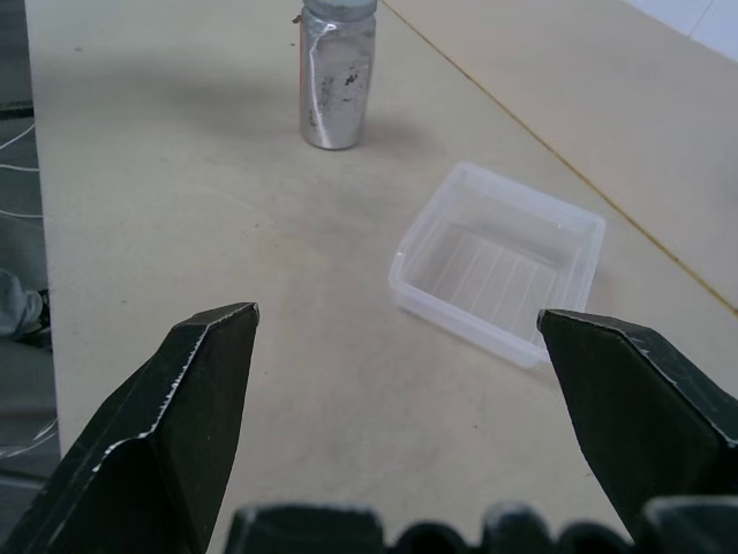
Q1. From the surface at (590, 389), how far is the surface at (317, 489)? A rough figure will do.
A1. 0.16 m

Q2. From where this photo was taken, how far away is the surface at (317, 489)? A rough figure will do.
A2. 0.21 m

Q3. i need the depth for the surface at (567, 169)
A rough figure will do.
A3. 0.40 m

Q4. What's the 3D distance the surface at (331, 89) to the surface at (469, 344)? A rough figure will do.
A4. 0.20 m

Q5. In this image, which is closer: the surface at (590, 389) or the surface at (168, 292)?
A5. The surface at (590, 389)

